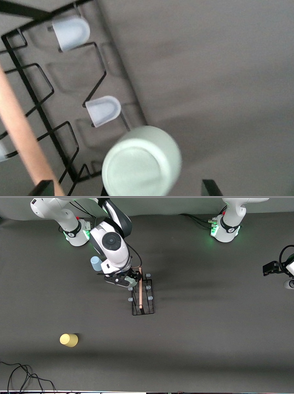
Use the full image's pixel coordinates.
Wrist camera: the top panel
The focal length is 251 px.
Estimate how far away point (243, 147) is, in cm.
36.8
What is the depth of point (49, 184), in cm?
14.4
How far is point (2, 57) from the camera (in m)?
0.330
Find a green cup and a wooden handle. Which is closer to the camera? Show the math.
Green cup: pixel (142, 167), depth ≈ 19.6 cm
Wooden handle: pixel (8, 106), depth ≈ 16.6 cm
Comparison: 16.6 < 19.6
Answer: wooden handle
